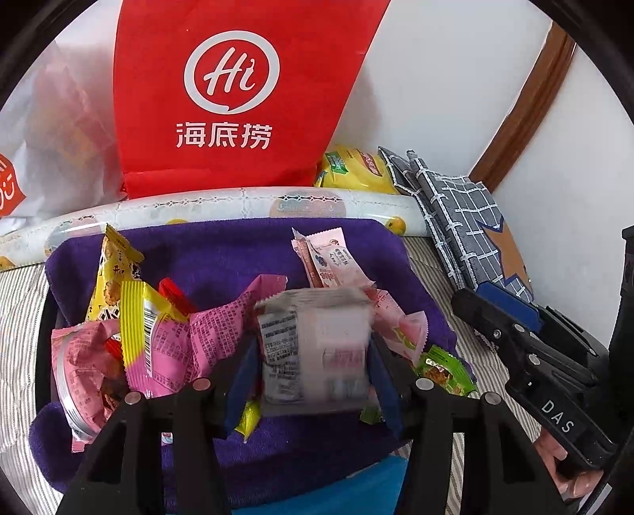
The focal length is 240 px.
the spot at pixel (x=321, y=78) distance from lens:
0.166 metres
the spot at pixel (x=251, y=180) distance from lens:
0.242 metres
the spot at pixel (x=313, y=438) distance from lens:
0.143 metres
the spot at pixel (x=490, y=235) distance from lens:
0.352 metres
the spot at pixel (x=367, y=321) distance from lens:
0.112 metres
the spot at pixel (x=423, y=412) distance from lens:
0.062 metres
